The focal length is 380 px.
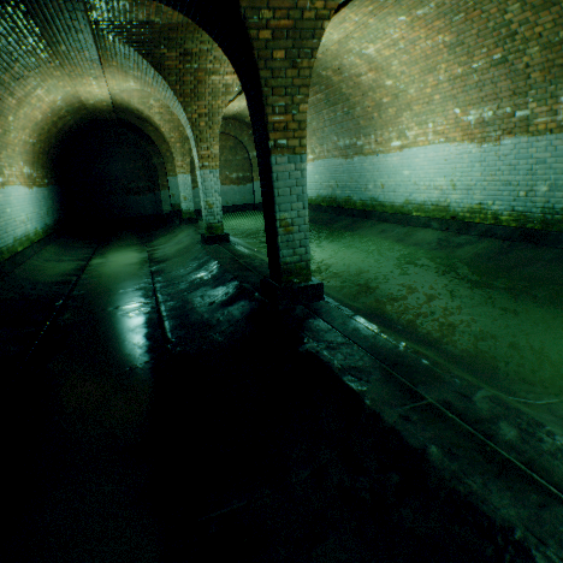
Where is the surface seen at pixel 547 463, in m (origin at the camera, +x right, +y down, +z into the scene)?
(1.38, 0.94, 2.27)

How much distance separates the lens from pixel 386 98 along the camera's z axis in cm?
943

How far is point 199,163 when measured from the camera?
8.74 m

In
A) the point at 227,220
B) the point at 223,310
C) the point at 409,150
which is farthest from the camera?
the point at 227,220

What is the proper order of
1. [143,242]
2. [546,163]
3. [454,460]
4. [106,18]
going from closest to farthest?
1. [454,460]
2. [106,18]
3. [546,163]
4. [143,242]

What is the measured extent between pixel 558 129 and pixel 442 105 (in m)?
2.47

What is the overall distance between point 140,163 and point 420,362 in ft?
56.7

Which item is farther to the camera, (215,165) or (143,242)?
(143,242)

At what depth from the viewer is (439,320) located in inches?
198

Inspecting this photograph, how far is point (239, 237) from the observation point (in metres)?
12.0

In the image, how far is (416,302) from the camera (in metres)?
6.03

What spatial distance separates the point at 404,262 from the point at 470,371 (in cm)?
480

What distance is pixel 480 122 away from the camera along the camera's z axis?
751 centimetres

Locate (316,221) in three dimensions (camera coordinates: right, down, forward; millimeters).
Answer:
(1192, -2132, 13440)

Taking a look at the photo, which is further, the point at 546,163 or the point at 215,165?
the point at 215,165

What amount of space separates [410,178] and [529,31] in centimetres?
395

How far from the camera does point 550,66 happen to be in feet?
20.0

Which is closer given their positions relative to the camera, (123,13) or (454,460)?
(454,460)

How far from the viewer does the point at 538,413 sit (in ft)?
9.68

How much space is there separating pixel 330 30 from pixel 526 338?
642cm

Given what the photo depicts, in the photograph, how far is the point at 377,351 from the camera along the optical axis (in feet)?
11.7

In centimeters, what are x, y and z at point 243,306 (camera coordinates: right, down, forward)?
(-53, 31, 520)

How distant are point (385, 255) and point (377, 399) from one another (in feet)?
20.5
